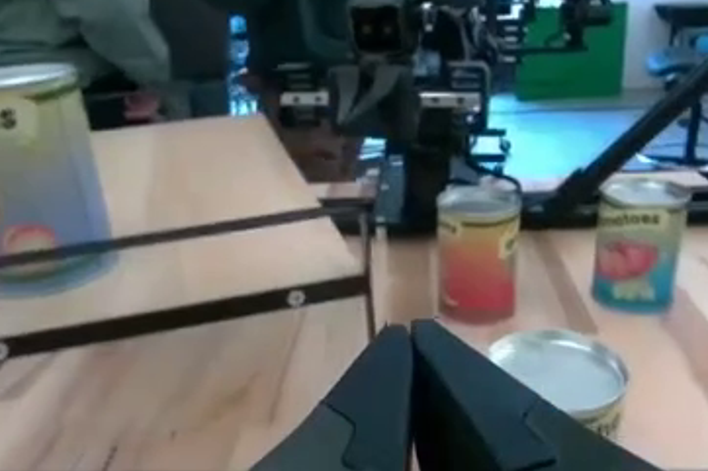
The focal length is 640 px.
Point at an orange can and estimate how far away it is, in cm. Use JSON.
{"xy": [478, 210], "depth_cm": 48.7}
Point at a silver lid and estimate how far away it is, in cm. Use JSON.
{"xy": [634, 190], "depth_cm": 51.1}
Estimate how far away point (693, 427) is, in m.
0.399
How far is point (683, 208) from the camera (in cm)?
49.6
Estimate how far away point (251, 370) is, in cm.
48.6
